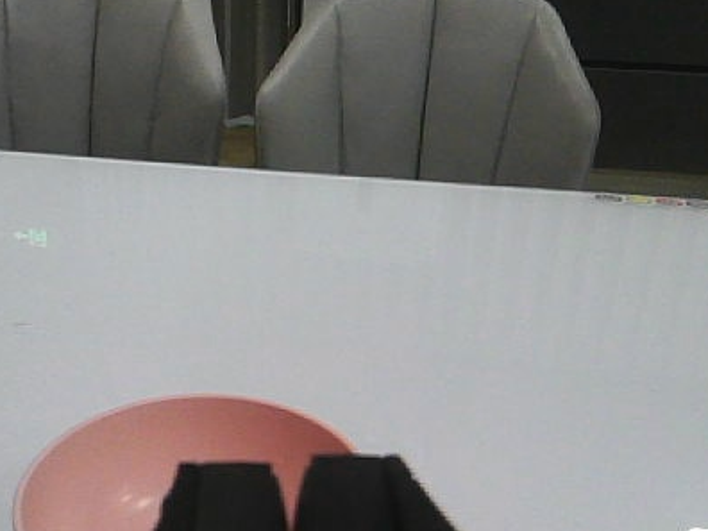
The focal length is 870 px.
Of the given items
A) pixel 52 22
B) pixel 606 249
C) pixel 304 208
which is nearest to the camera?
pixel 606 249

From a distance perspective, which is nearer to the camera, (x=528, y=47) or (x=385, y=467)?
(x=385, y=467)

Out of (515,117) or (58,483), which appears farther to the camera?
(515,117)

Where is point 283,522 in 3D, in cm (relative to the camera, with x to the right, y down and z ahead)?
(-0.8, 3.0, 10.1)

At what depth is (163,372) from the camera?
0.52 metres

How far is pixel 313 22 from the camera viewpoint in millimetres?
1205

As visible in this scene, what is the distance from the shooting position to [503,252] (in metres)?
0.74

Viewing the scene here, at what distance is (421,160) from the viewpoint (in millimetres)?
1245

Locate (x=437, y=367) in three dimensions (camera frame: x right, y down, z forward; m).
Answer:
(0.051, 0.063, 0.549)

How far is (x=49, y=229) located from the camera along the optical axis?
2.421 ft

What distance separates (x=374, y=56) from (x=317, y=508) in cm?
115.5

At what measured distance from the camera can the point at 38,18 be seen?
1.25 metres

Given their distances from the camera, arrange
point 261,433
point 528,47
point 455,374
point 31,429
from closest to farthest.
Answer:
point 261,433 < point 31,429 < point 455,374 < point 528,47

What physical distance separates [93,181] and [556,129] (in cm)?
58.5

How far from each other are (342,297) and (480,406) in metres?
0.16

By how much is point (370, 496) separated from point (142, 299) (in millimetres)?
531

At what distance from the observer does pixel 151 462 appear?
1.275ft

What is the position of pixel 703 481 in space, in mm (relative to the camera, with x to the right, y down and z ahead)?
(175, 109, 457)

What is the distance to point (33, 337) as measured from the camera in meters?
0.56

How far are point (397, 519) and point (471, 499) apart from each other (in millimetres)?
342

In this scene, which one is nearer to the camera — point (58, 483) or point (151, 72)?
point (58, 483)

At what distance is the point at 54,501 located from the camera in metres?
0.34

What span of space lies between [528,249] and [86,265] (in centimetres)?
36.3
